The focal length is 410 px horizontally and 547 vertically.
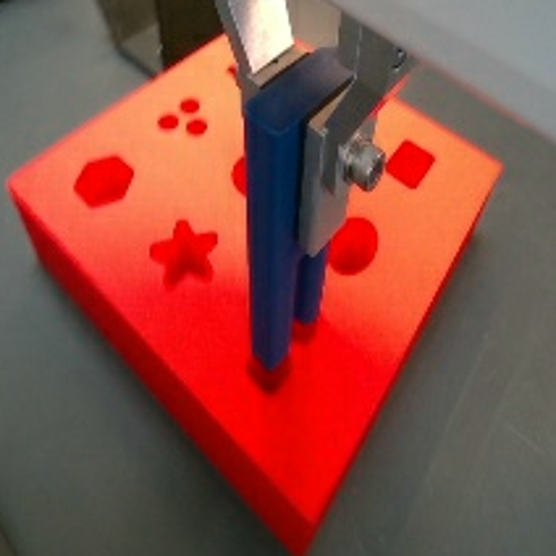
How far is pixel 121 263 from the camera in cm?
21.8

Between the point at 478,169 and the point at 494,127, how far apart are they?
0.146m

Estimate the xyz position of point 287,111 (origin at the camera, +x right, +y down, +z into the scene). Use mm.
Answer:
(2, -34, 112)

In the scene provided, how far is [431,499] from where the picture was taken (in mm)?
217

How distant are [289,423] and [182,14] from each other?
11.94 inches

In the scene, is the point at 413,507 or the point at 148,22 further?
the point at 148,22

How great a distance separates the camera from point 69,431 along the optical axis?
0.221m

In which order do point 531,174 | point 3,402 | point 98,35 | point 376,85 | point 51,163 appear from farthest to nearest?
point 98,35 > point 531,174 > point 51,163 > point 3,402 > point 376,85

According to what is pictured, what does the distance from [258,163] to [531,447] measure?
0.216 meters

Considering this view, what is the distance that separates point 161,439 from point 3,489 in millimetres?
80

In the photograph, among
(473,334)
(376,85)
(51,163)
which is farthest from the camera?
(473,334)

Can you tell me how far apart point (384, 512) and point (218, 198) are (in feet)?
0.529

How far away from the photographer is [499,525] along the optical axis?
0.213 metres

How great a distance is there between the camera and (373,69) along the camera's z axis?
0.101 metres

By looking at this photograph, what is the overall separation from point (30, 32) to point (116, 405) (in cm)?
35.9

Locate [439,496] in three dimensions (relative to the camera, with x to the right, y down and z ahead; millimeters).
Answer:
(86, 88, 218)

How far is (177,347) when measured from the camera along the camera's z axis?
19.6cm

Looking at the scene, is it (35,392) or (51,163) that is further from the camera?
(51,163)

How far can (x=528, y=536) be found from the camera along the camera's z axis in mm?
211

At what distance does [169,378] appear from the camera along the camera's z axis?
0.197 metres

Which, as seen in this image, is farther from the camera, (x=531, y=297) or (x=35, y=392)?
(x=531, y=297)

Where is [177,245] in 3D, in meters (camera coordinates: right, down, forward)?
(-0.057, -0.014, 0.232)

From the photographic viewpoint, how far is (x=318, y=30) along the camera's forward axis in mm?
468
